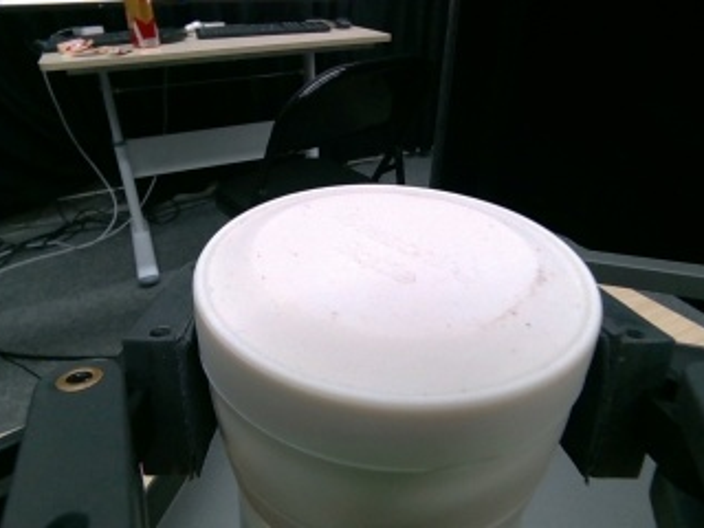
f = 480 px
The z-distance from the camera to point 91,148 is 186.1 centimeters.
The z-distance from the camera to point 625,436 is 7.7 centimeters.
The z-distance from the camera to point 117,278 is 170.9 centimeters.
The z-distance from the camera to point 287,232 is 8.3 centimeters.
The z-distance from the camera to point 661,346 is 7.3 centimeters.
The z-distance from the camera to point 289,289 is 7.0 centimeters.
